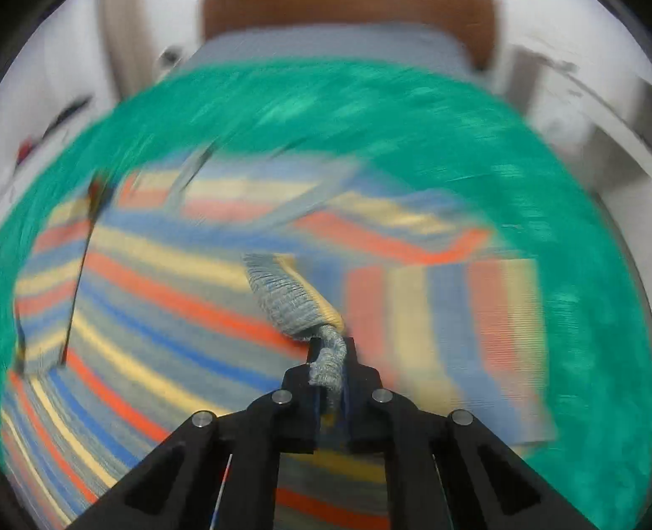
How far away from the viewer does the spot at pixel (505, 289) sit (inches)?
5.5
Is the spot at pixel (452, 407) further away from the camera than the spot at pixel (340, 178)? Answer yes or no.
no
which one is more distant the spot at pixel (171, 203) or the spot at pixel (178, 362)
spot at pixel (171, 203)
